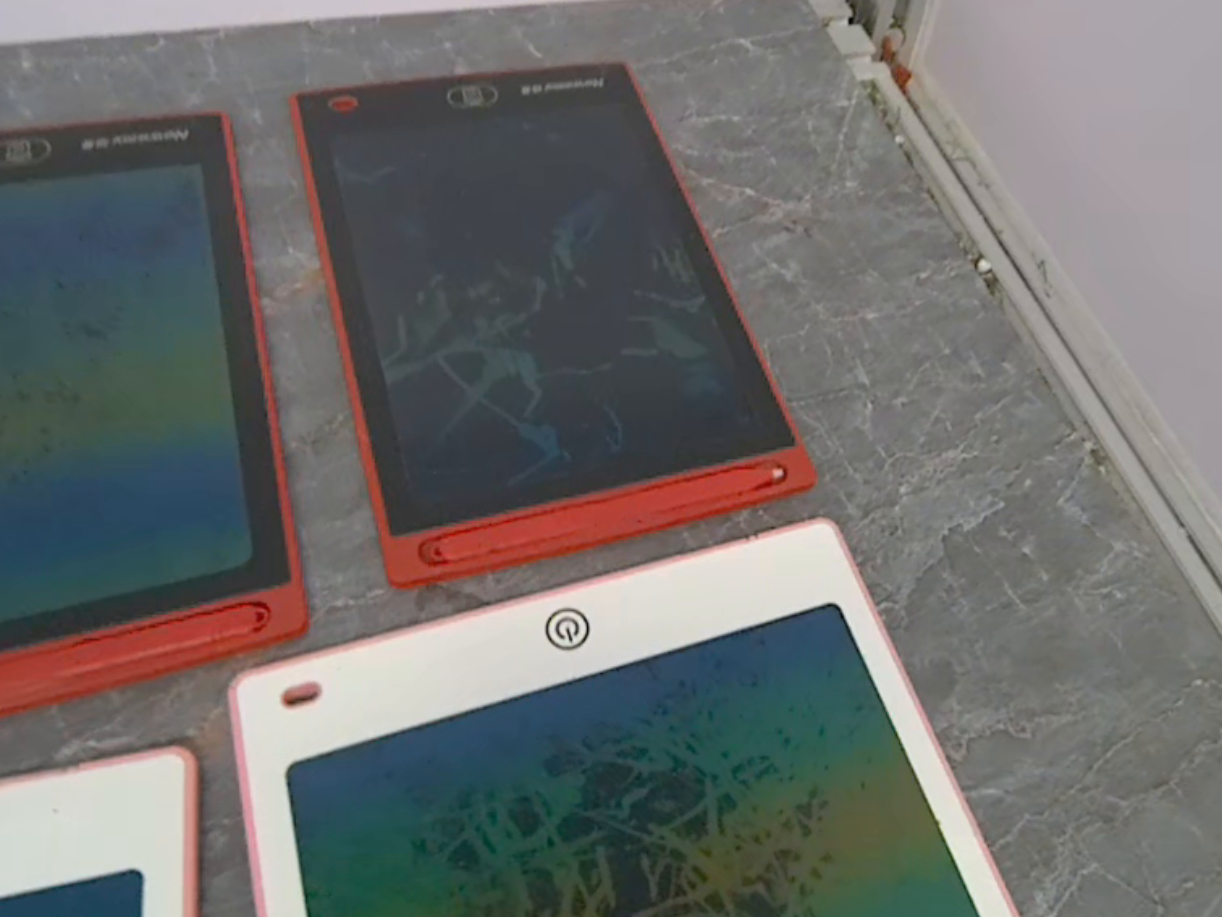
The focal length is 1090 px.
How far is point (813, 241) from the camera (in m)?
0.463
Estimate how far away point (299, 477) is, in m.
0.354
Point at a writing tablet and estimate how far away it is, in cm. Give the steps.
Location: (556, 372)
Edges: (343, 342), (719, 267)
Apparent span = sqrt((719 - 343)^2 + (342 - 267)^2) = 383 px
True span ≈ 14.6 cm
Depth = focal length * true span / apparent span = 1090 * 14.6 / 383 = 41.6 cm
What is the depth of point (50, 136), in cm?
42.4
